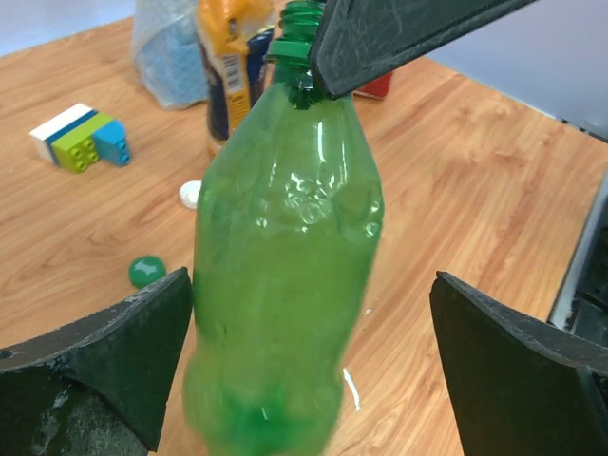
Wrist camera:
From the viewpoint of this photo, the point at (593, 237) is 18 in away.
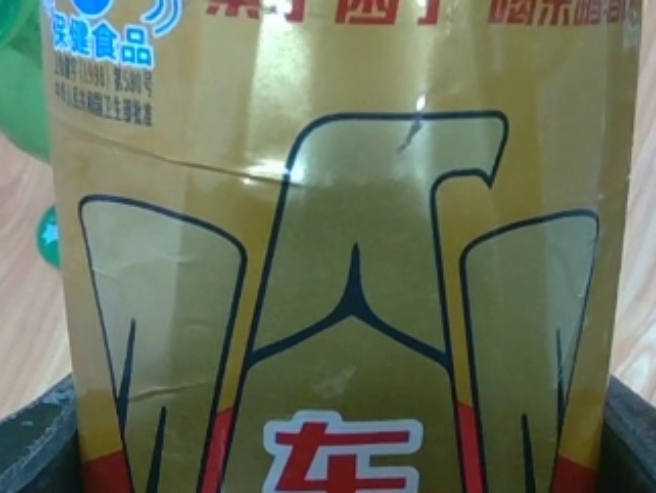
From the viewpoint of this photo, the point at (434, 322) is 3 in away.
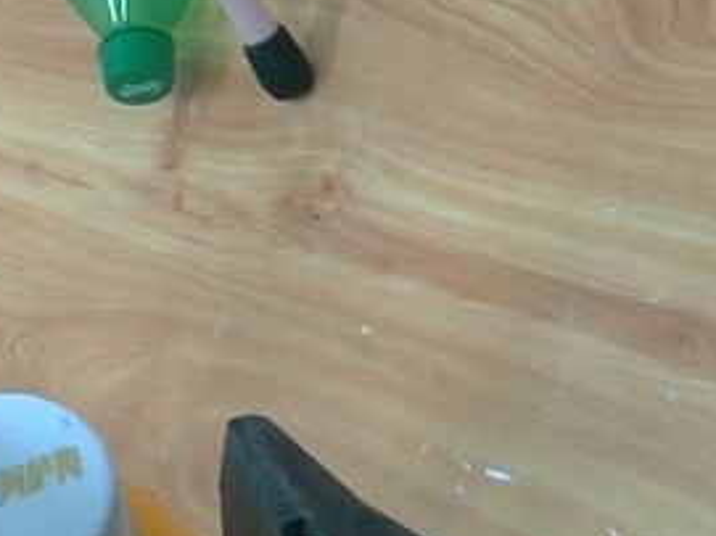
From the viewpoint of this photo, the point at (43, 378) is 20 in away.
